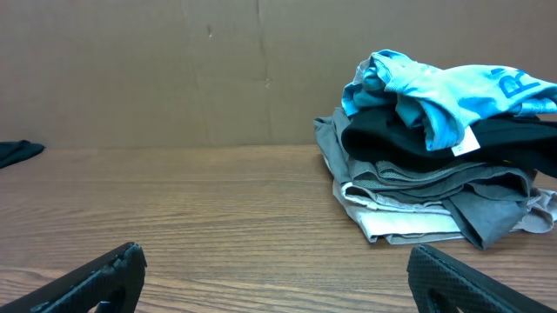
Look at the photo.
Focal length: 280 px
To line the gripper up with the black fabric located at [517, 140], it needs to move 0.25 m right.
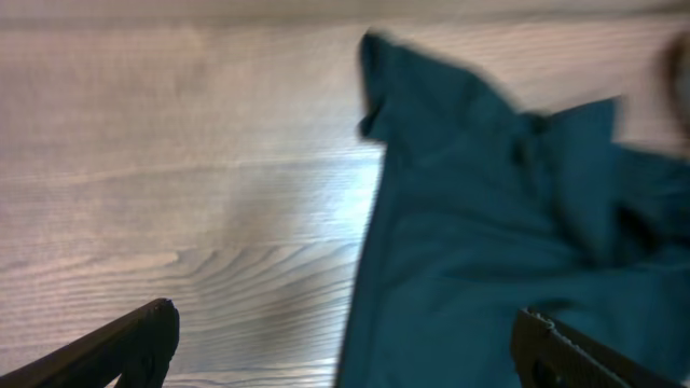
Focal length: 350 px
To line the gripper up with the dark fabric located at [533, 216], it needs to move 0.21 m right.
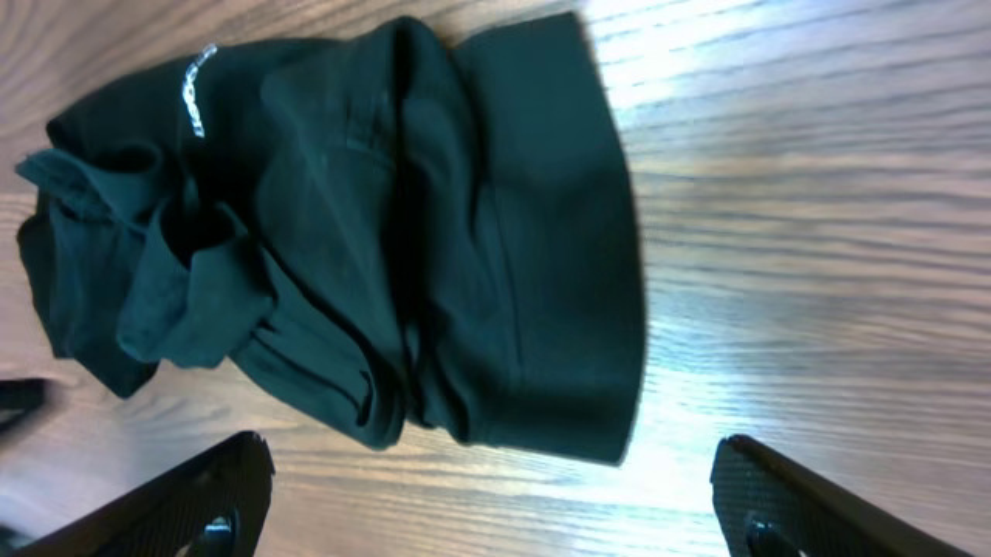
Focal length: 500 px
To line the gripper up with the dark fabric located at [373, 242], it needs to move 0.04 m left.
